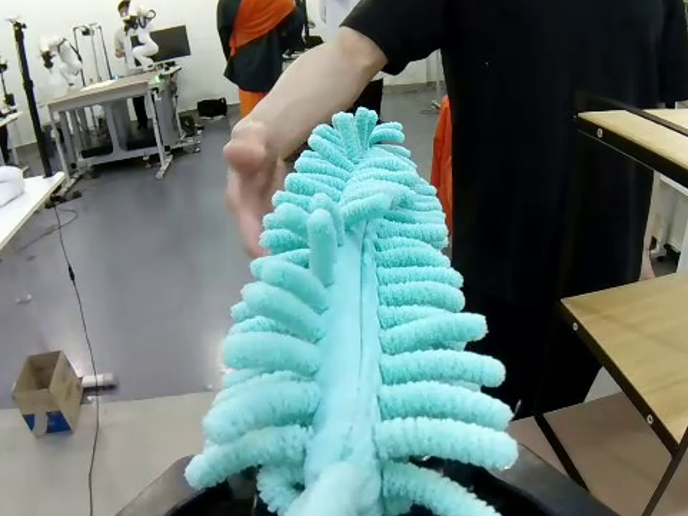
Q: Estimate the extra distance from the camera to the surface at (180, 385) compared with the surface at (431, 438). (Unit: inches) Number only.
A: 72.8
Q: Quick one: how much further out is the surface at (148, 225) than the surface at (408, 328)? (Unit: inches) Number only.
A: 126.9
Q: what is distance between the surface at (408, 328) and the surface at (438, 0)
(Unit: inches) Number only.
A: 23.0
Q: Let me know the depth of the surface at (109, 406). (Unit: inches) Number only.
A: 71.9
